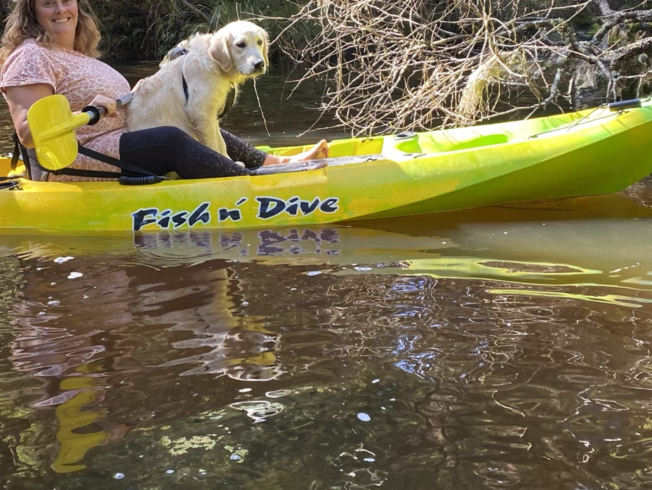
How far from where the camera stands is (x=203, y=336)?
12.0 ft

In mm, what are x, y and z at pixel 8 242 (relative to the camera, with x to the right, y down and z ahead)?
(-1837, -15, 5091)

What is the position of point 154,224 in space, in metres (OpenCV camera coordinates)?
(-0.97, -0.12, 5.07)

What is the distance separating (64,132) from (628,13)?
4536mm

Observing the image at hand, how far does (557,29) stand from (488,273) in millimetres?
3571

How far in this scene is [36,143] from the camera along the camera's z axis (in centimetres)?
469

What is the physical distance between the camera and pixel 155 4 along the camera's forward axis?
1485 centimetres

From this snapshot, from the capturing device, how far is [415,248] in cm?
488

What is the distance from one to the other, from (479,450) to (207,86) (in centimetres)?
304

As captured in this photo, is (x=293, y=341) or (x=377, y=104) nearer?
(x=293, y=341)

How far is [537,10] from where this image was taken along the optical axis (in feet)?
24.5

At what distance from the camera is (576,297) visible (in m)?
4.10

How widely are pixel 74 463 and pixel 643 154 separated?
3983mm

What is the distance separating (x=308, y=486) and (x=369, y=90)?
6.61 m

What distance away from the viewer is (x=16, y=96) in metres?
4.79

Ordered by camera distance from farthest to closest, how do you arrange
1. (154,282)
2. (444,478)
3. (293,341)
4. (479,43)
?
(479,43) → (154,282) → (293,341) → (444,478)

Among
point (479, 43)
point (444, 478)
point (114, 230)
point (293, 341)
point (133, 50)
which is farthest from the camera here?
point (133, 50)

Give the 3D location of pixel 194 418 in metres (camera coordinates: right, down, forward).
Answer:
(-0.43, 0.55, 2.96)

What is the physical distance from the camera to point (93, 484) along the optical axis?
2585mm

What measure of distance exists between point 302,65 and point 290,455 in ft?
37.2

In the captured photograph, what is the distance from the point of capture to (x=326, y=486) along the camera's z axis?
2590 mm

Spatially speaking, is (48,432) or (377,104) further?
(377,104)

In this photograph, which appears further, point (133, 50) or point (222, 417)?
point (133, 50)
